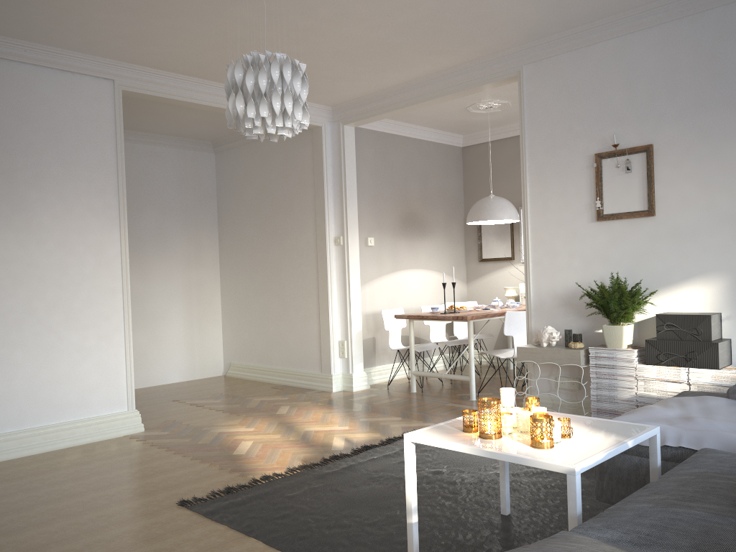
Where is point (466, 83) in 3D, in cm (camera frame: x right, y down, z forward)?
(80, -165, 518)

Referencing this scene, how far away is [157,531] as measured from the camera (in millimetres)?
2893

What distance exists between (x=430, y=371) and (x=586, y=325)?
8.35ft

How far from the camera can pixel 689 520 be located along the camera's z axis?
5.48ft

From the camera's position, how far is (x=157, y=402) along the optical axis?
609 cm

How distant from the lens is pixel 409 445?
2.45 m

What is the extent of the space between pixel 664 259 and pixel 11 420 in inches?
175

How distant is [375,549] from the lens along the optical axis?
8.54ft

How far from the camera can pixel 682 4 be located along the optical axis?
3.96 m

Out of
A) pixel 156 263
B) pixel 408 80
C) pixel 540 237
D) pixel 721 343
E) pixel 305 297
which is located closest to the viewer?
pixel 721 343

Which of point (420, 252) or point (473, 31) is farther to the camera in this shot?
point (420, 252)

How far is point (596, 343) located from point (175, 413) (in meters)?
3.51

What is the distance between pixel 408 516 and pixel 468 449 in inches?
16.9

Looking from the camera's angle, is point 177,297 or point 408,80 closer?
point 408,80

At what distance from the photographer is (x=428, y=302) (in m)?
7.35

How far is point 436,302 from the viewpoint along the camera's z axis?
7455 mm

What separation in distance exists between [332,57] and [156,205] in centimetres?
322

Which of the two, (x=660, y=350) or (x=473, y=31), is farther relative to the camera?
(x=473, y=31)

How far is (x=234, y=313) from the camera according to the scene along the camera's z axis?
24.6 ft

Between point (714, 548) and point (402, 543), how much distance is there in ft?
4.57

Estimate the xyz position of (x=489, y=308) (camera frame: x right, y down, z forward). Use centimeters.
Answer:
(123, 23, 649)

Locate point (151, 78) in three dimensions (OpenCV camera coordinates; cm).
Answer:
(-169, -161, 496)

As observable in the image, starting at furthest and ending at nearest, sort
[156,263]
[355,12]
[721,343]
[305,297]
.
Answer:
[156,263]
[305,297]
[355,12]
[721,343]
